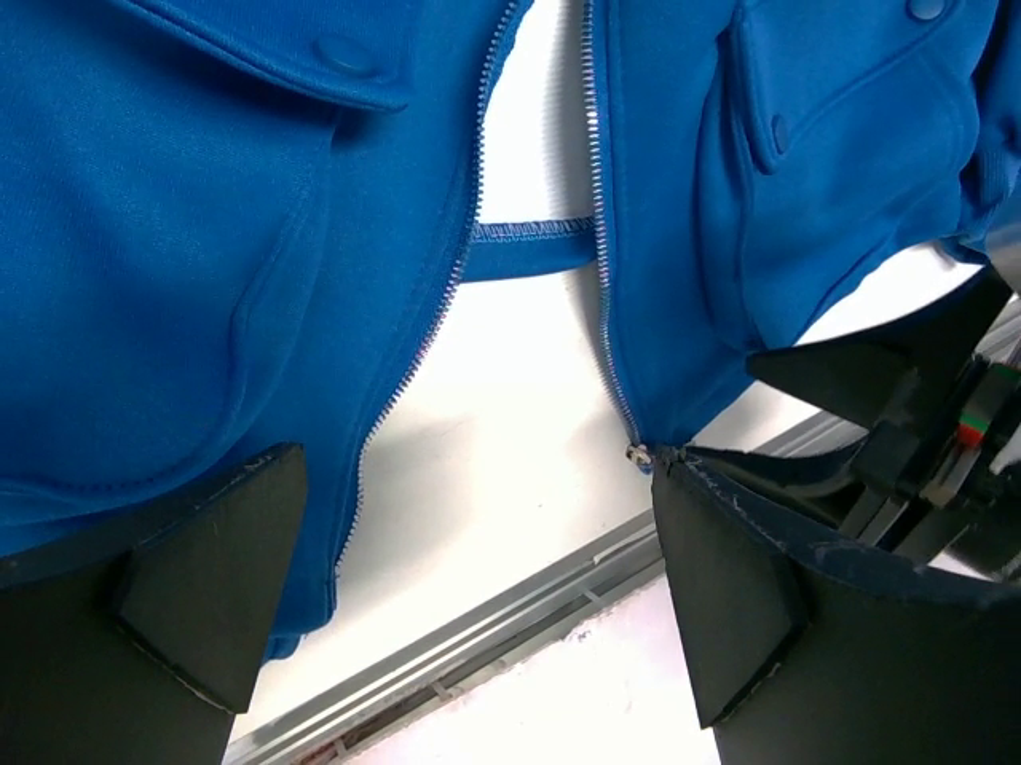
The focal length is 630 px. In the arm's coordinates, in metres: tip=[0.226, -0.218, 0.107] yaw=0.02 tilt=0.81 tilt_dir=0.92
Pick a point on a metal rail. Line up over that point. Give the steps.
Metal rail: pixel (479, 630)
Spot straight below the gripper: (364, 387)
Offset right in the picture ≈ 0.057 m
Offset up in the picture ≈ -0.136 m
Picture right, in the arm's axes = (cos(yaw), sin(yaw)) = (cos(0.02), sin(0.02)) = (1.000, 0.020)
Picture up, in the arm's axes = (-sin(yaw), cos(yaw)) = (-0.020, 1.000)
Move = offset right * picture right + offset up * picture up = 0.057 * (1.000, 0.020) + (-0.136) * (-0.020, 1.000) = (0.060, -0.135) m
Goal = tip + move = (0.226, -0.218) + (0.060, -0.135) = (0.286, -0.353) m
Distance to move = sqrt(0.060^2 + (-0.135)^2) = 0.148 m
Lined up to begin with (within 0.02 m)? 0.148 >= 0.02, so no
